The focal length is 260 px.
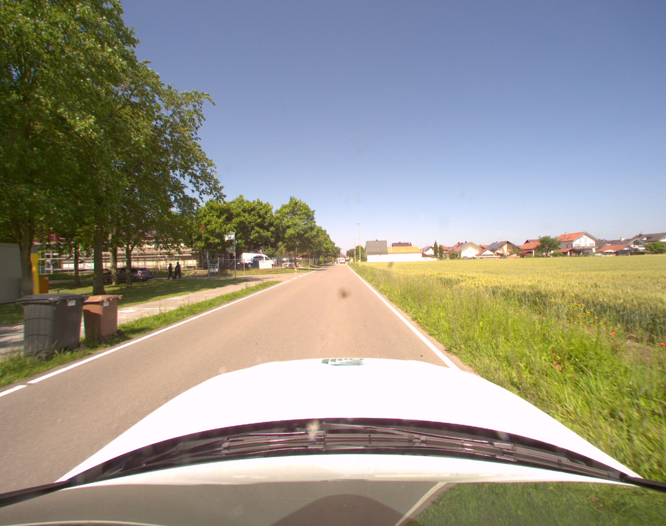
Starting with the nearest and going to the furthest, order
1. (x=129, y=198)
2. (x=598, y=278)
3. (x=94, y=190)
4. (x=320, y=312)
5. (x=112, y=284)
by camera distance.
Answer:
1. (x=320, y=312)
2. (x=598, y=278)
3. (x=94, y=190)
4. (x=129, y=198)
5. (x=112, y=284)

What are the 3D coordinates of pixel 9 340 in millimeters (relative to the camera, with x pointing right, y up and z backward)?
(-6559, -1556, -5463)

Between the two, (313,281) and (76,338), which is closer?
(76,338)

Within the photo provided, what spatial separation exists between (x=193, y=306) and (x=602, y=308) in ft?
33.5

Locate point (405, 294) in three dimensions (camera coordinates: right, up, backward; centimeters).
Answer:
(229, -97, -819)

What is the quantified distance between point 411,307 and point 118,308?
702 centimetres

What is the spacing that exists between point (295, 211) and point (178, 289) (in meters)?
23.1

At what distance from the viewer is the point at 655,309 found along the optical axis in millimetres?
3984

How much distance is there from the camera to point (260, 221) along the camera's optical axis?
3213 centimetres

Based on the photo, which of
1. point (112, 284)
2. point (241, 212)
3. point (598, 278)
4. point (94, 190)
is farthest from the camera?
point (241, 212)

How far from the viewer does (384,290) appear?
11582mm

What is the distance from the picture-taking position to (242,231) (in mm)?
33645

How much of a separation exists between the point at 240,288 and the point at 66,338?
10850 millimetres

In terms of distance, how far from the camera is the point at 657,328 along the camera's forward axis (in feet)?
12.8

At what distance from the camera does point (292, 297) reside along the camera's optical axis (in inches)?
420

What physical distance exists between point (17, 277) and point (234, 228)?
22.1 m

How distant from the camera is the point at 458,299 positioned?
5.88m

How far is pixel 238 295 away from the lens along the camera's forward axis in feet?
37.2

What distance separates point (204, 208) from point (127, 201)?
20006mm

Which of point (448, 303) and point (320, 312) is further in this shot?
point (320, 312)

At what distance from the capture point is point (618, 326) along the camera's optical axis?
401 centimetres

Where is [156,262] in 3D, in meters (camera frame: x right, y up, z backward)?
(-21.19, 0.11, -31.74)

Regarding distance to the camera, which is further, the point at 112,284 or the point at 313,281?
the point at 112,284
